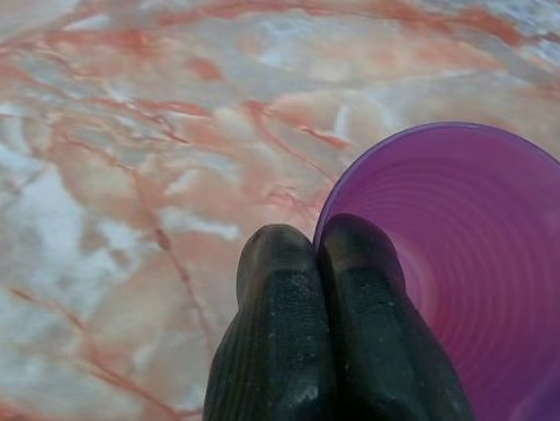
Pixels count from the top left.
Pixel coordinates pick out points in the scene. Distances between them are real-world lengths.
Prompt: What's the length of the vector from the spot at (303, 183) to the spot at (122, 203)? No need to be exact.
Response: around 4 inches

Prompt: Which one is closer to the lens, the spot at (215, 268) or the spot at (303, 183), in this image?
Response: the spot at (215, 268)

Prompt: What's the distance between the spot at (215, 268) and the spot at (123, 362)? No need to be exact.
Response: around 2 inches

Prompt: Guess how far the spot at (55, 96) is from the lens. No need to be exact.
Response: around 10 inches

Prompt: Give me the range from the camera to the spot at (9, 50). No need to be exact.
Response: around 11 inches

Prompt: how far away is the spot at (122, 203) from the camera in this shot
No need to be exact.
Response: around 9 inches

